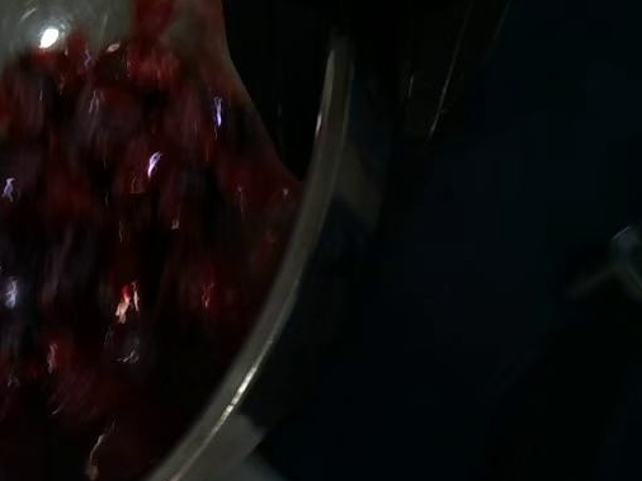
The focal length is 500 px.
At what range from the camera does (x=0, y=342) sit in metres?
0.151

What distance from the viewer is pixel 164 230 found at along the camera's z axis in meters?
0.138

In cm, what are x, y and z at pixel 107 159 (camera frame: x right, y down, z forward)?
(-6.3, -2.4, 14.4)

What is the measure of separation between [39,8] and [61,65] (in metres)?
0.027

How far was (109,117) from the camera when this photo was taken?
0.479 feet

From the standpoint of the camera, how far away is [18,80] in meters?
0.167

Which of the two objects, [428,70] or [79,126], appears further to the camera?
[79,126]

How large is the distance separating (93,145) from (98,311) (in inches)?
1.93

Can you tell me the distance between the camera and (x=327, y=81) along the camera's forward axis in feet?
0.222

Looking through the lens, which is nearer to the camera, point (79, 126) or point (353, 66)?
point (353, 66)

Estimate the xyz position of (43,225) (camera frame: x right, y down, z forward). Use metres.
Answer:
(-0.085, -0.005, 0.150)

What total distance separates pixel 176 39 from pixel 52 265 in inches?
3.03

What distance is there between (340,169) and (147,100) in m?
0.100

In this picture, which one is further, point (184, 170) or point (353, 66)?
point (184, 170)

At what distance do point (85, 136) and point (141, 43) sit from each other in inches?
1.35

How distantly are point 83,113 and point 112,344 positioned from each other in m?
0.070

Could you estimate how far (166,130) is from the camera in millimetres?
142

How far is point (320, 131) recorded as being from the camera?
6.7cm

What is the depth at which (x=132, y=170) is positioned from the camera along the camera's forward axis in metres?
0.142

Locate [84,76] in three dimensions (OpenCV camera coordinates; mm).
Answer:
(-75, -52, 155)

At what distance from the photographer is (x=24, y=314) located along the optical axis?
14.8 centimetres
